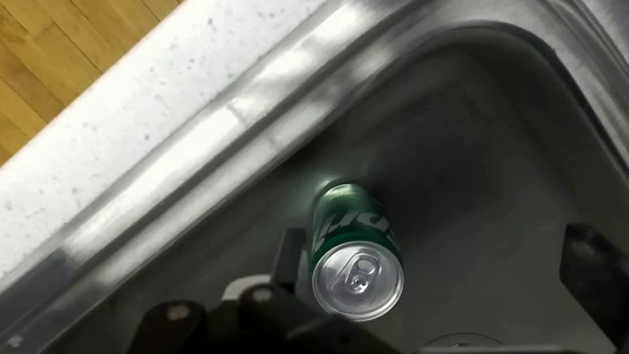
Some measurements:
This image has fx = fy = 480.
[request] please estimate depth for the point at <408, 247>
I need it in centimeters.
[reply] Approximately 38.1 centimeters
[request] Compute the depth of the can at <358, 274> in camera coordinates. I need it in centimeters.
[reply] Approximately 27.7 centimeters
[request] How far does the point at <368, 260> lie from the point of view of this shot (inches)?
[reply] Approximately 10.8 inches
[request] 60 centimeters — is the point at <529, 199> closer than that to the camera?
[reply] Yes
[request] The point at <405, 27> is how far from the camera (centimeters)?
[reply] Approximately 21.5 centimeters
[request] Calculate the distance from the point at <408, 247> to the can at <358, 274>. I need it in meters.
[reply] Approximately 0.116 meters
